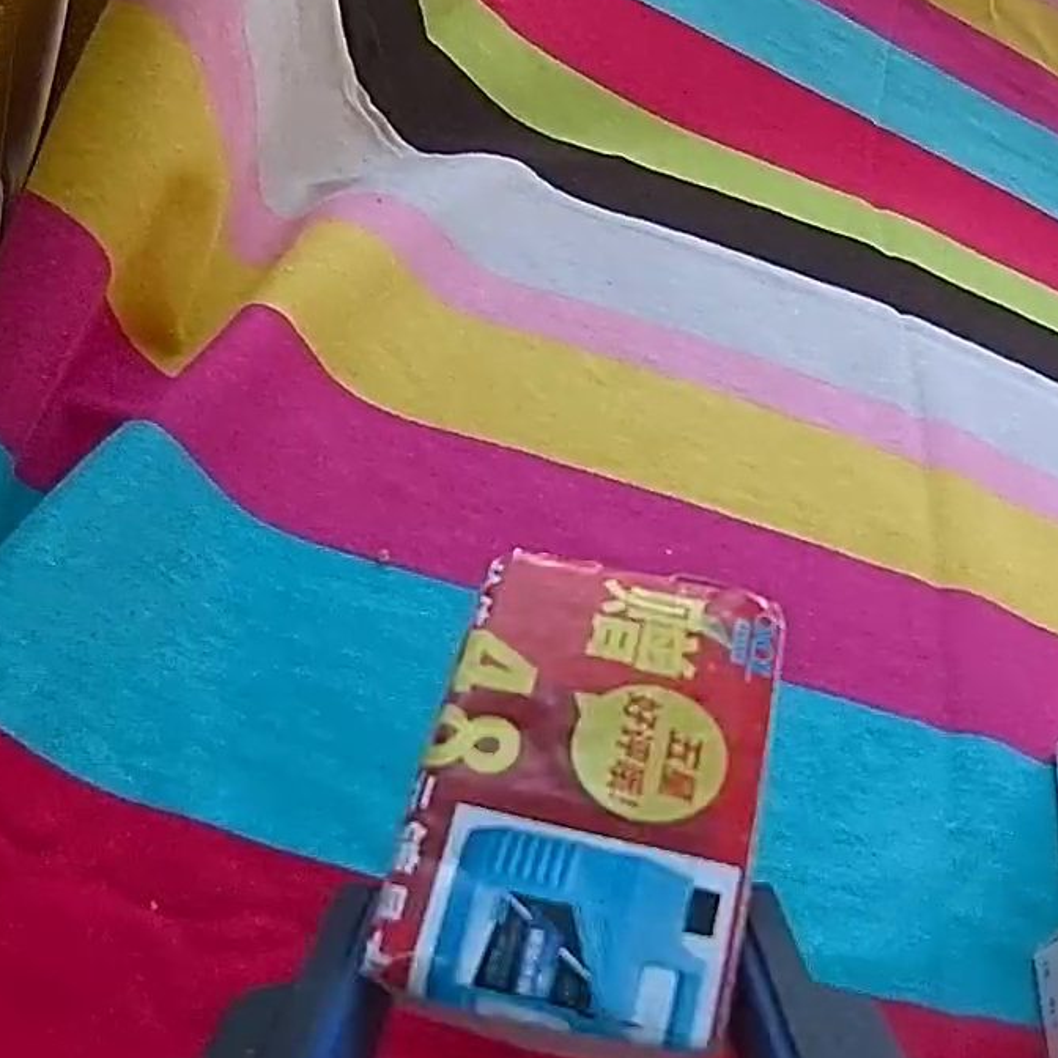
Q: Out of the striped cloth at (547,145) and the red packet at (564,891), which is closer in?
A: Looks like the red packet.
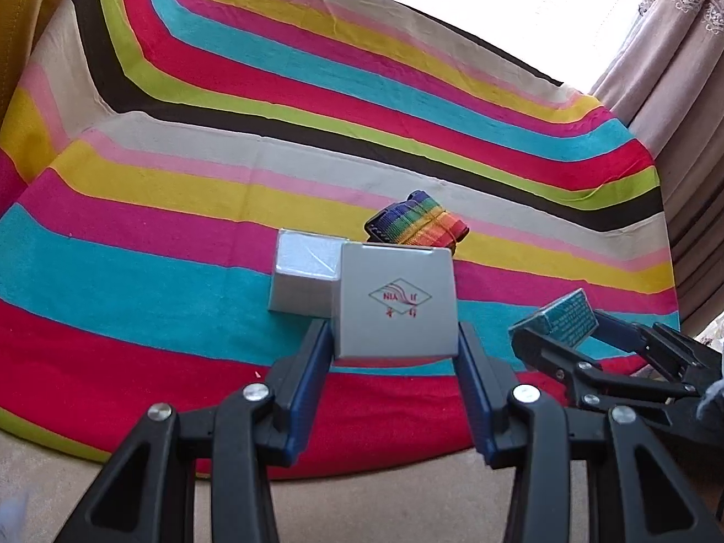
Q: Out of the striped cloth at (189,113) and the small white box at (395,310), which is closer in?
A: Looks like the small white box.
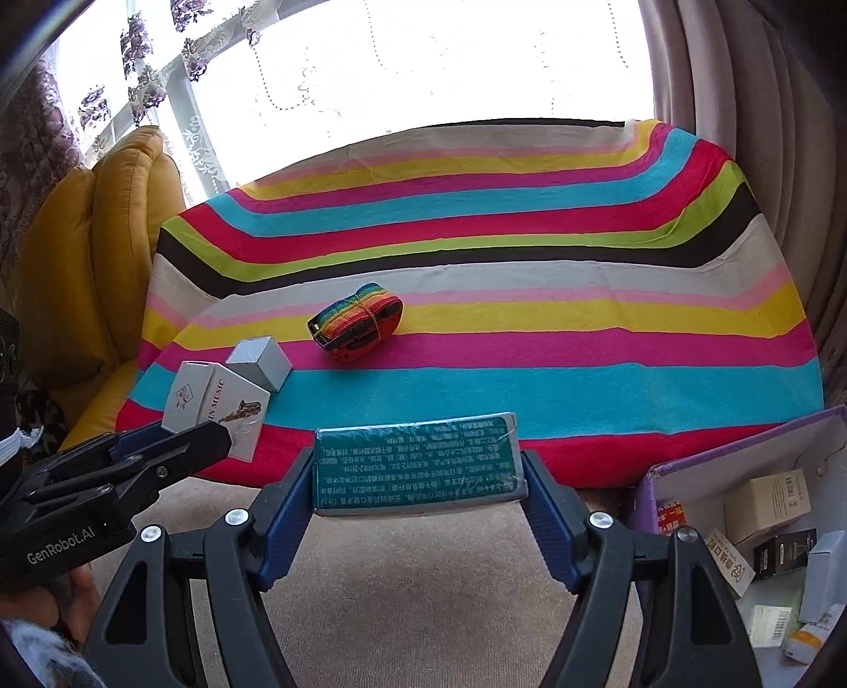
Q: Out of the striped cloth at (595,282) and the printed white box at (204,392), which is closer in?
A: Looks like the printed white box.
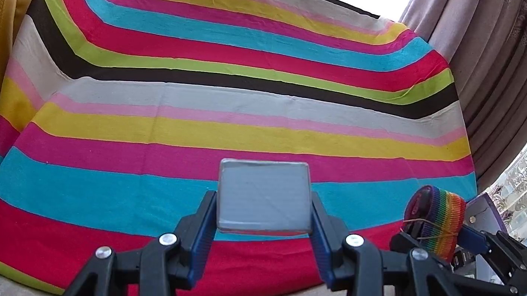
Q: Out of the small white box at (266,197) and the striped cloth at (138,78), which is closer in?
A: Looks like the small white box.
